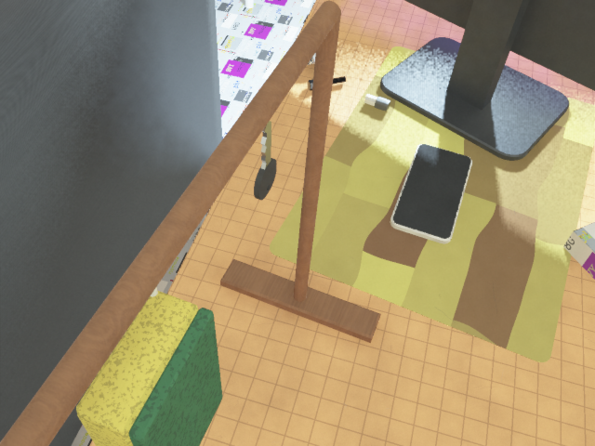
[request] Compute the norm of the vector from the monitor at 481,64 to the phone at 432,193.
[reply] The distance is about 19.0 cm.
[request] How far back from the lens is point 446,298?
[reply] About 61.7 cm.
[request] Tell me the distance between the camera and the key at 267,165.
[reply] 32.9 cm.
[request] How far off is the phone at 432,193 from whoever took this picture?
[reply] Somewhere near 69.8 cm.
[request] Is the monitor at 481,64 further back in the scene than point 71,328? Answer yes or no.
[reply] no
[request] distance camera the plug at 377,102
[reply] Looks like 79.3 cm.
